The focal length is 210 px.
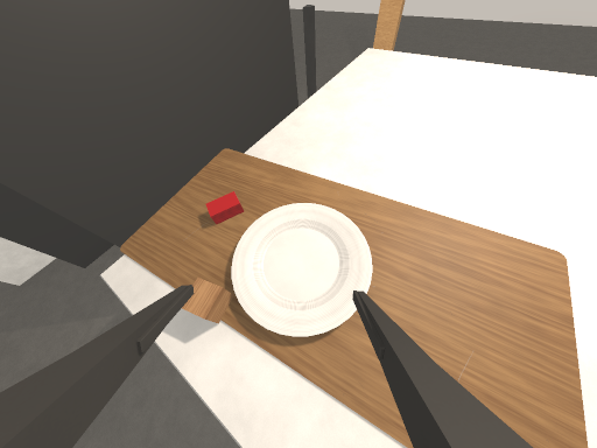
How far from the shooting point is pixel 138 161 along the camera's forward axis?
0.51 metres

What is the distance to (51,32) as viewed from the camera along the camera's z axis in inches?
13.01

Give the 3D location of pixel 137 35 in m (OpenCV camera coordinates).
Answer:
(-0.323, -0.376, 0.410)

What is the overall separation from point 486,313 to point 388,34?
212.4 cm

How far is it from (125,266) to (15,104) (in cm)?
33.8

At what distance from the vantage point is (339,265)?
9.77 inches

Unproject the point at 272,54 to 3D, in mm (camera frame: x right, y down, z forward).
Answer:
(-88, -567, 687)

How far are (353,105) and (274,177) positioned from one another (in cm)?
26.2

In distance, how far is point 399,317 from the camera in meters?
0.22

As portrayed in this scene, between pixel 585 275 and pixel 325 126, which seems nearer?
pixel 585 275

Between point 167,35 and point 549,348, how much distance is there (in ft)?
2.57

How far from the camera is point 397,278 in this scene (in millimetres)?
238

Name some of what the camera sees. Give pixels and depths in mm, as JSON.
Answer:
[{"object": "block", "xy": [224, 208], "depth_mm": 293}, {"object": "plate", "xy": [301, 268], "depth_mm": 251}, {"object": "cube", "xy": [208, 301], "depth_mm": 211}]

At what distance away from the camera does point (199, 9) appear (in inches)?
18.67

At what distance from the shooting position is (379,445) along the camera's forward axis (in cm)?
16.9

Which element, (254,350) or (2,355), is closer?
(254,350)

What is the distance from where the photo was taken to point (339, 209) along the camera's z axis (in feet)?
0.98

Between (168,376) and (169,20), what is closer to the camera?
(169,20)
